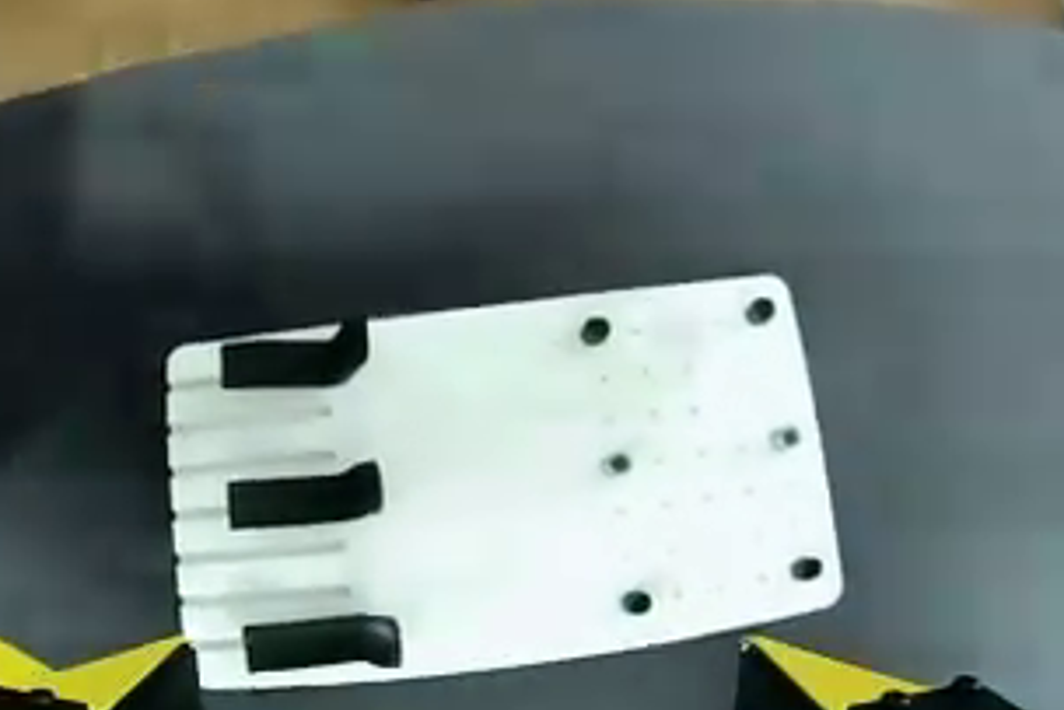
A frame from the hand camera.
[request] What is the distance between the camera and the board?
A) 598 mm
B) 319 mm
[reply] B) 319 mm
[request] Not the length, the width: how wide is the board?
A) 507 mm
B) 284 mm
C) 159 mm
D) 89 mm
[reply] C) 159 mm
